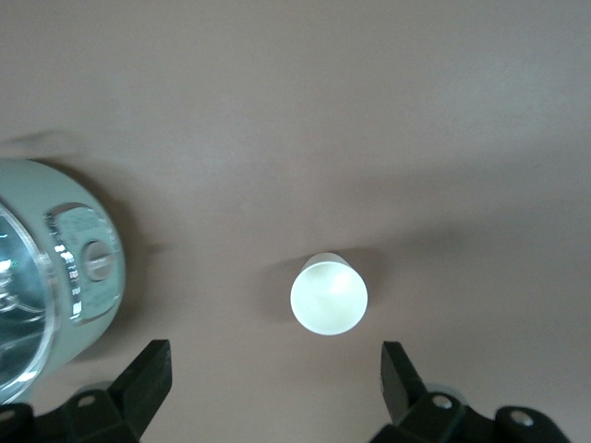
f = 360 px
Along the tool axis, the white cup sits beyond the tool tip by 19.4 cm.
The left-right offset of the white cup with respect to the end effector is 3.7 cm to the right.
